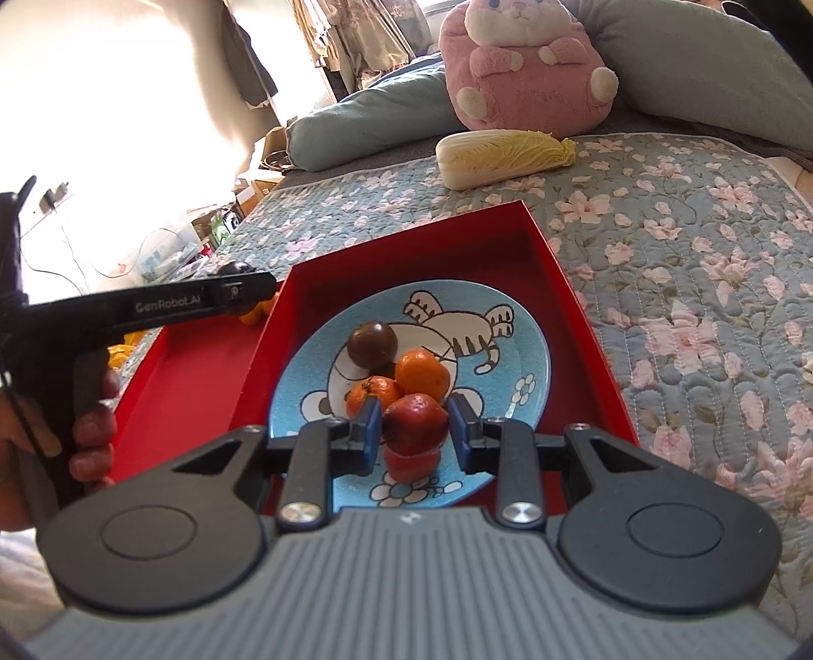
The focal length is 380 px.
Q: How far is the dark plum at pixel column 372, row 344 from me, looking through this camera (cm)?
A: Close to 29 centimetres.
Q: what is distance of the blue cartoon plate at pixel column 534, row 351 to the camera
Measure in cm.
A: I'd estimate 24 centimetres.
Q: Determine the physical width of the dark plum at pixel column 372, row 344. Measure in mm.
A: Maybe 40 millimetres.
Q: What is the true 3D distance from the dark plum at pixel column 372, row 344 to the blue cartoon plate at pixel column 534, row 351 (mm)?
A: Straight line: 121 millimetres.
